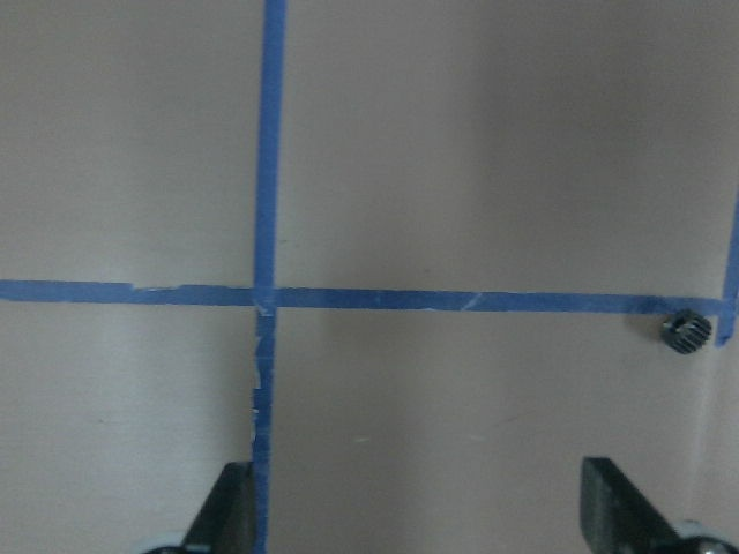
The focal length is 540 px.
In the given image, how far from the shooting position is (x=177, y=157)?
25.2 centimetres

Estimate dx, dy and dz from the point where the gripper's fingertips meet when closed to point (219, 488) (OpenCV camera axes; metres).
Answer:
(-0.049, -0.007, -0.032)

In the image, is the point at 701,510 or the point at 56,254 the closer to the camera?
the point at 56,254

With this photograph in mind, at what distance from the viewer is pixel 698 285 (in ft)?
0.921

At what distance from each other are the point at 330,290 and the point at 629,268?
6.08 inches

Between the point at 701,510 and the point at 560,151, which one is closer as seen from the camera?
the point at 560,151

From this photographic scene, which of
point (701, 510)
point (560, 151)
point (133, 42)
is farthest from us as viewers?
point (701, 510)

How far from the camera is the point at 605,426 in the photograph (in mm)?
288

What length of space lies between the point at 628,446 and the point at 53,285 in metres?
0.306

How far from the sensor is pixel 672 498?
297 millimetres

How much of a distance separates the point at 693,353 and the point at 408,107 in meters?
0.199

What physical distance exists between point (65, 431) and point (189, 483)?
0.218 ft

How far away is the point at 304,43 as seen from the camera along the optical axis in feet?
0.819

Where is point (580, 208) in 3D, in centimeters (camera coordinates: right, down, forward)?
(10.5, -3.6, 27.0)

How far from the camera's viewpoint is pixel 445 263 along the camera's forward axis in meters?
0.269

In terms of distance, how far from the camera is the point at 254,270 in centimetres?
26.2

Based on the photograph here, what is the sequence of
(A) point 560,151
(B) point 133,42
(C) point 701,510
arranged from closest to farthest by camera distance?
(B) point 133,42, (A) point 560,151, (C) point 701,510

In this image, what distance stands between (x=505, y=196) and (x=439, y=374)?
96 mm

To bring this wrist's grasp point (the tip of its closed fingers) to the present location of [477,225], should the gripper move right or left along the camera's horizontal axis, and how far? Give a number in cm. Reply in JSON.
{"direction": "right", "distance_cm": 4.0}

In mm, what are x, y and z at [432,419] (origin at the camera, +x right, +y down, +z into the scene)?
(31, 73, 280)

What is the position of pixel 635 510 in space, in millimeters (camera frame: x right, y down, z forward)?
(57, 50, 116)

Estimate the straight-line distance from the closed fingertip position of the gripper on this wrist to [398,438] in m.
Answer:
0.122

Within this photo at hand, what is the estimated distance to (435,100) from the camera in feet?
0.846

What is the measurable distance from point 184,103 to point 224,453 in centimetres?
17.3

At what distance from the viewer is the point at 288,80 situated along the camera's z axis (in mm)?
251

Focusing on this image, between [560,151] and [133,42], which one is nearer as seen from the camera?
[133,42]

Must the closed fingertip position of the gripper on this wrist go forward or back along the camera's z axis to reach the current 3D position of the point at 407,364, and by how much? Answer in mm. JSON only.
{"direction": "forward", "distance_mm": 114}
